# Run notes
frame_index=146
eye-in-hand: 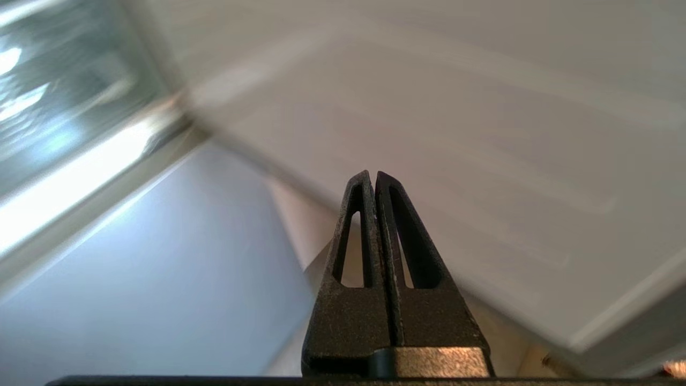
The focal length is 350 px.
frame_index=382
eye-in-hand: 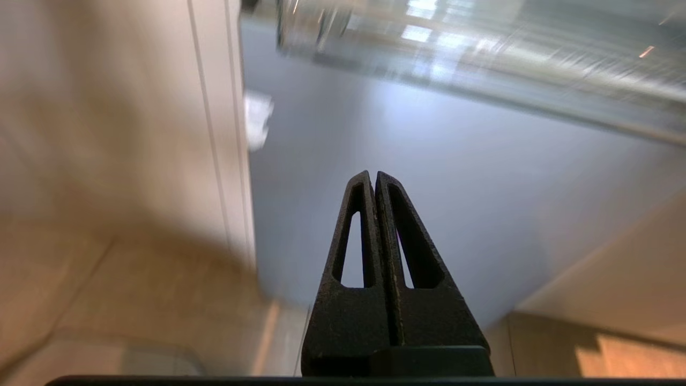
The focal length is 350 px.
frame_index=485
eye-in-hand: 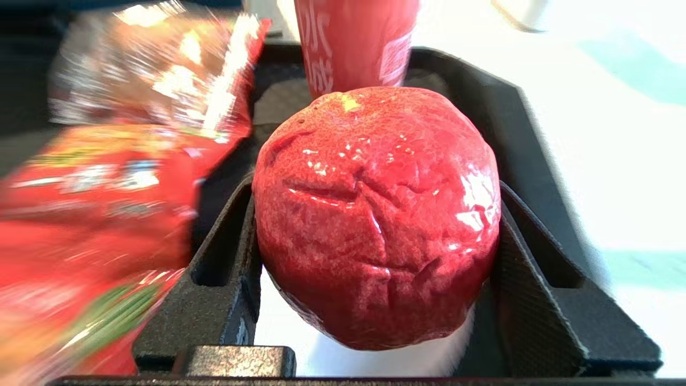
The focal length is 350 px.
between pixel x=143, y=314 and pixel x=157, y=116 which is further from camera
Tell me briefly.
Probably pixel x=157, y=116.
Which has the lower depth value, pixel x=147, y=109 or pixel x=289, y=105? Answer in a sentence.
Pixel x=147, y=109 is nearer.
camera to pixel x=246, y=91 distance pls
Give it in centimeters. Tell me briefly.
23.7 cm, roughly.
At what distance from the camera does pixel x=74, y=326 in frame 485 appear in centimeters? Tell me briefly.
Looks like 13.5 cm.
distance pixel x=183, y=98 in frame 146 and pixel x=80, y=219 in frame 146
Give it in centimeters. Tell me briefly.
Roughly 21.7 cm.
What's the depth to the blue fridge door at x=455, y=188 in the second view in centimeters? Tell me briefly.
Approximately 52.5 cm.
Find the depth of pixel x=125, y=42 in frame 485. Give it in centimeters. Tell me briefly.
21.2 cm, roughly.
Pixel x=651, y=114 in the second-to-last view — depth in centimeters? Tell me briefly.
40.3 cm from the camera.
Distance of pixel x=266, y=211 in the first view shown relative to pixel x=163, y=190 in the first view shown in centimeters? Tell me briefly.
Roughly 23.2 cm in a straight line.
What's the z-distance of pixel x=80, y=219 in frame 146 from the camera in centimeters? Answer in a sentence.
It's 45.9 cm away.
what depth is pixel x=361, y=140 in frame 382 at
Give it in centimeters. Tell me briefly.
Roughly 47.9 cm from the viewpoint.
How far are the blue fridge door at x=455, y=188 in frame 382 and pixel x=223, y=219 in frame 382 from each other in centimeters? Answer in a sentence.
It comes to 53.6 cm.
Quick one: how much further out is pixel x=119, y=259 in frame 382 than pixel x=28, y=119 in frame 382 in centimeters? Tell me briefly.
About 33.3 cm.
